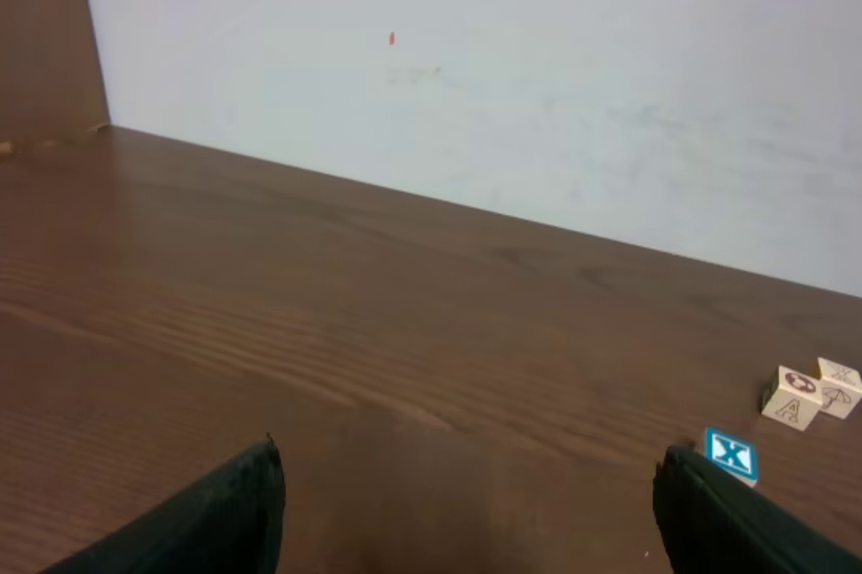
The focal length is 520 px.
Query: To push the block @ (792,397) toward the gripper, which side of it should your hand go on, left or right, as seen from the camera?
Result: Right
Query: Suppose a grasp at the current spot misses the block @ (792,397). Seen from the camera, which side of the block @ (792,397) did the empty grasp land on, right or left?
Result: Left
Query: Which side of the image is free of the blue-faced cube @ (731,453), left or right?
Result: Left
